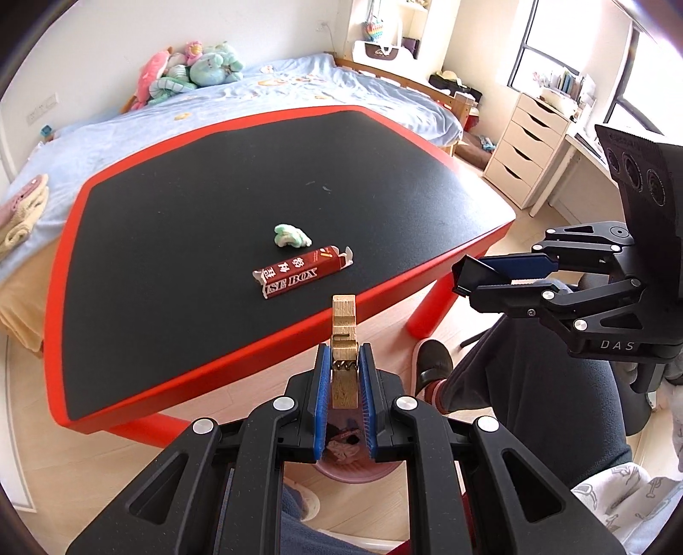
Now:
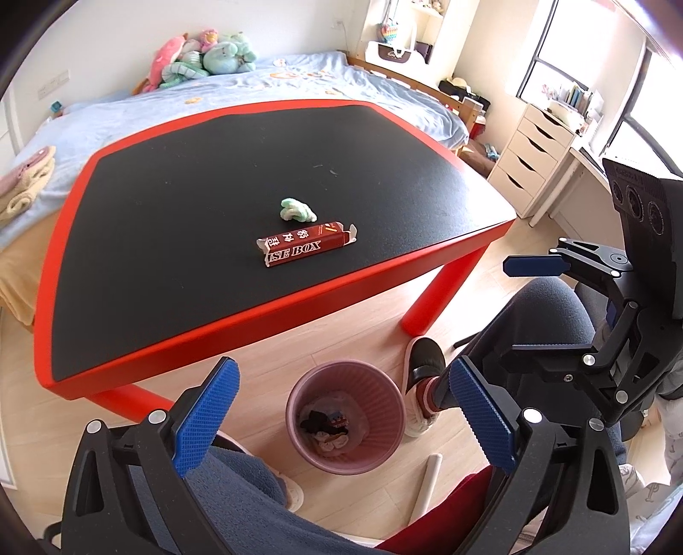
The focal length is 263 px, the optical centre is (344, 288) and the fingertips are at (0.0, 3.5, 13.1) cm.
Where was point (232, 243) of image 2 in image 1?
[229, 276]
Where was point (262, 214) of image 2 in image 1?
[257, 242]
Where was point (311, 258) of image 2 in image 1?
[308, 286]
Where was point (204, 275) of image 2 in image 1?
[203, 311]
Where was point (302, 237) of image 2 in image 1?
[298, 265]
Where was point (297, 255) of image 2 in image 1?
[294, 284]
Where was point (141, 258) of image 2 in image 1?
[140, 295]
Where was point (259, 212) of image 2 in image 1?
[253, 240]
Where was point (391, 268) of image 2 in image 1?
[390, 288]
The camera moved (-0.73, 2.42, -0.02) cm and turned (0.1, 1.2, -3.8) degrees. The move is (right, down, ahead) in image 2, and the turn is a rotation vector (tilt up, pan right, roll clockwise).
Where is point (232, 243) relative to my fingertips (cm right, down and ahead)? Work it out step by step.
Same point in image 1: (229, 276)
Lens distortion: too large to triangulate
Estimated depth ~ 23.5 cm
Right of the camera ~ -10.8 cm
Down from the camera ~ -4.4 cm
Offset = (right, down, depth) - fingertips = (-10.8, -4.4, 23.5) - (0.0, 3.5, 13.1) = (-10.8, -7.9, 10.4) cm
Between the fingers? no
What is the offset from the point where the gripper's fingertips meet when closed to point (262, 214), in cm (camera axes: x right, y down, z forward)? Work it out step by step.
Same point in image 1: (257, 242)
Lens distortion: too large to triangulate
Estimated depth ~ 26.3 cm
Right of the camera ~ -8.7 cm
Down from the camera ~ -7.9 cm
Offset = (right, down, depth) - fingertips = (-8.7, -7.9, 26.3) - (0.0, 3.5, 13.1) = (-8.7, -11.4, 13.2) cm
Between the fingers? no
